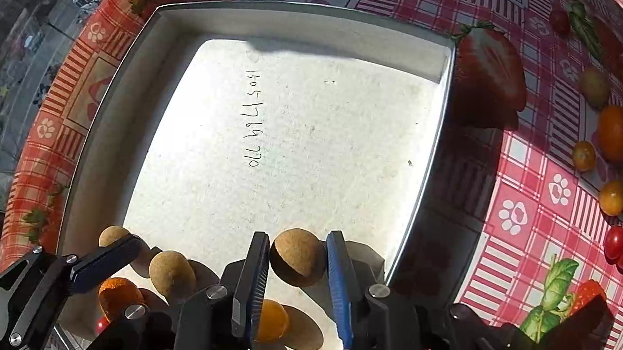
[request] Judging by the image, how wide do you think the tan fruit at pixel (297, 257) is? Round it.
[reply] Approx. 3 centimeters.
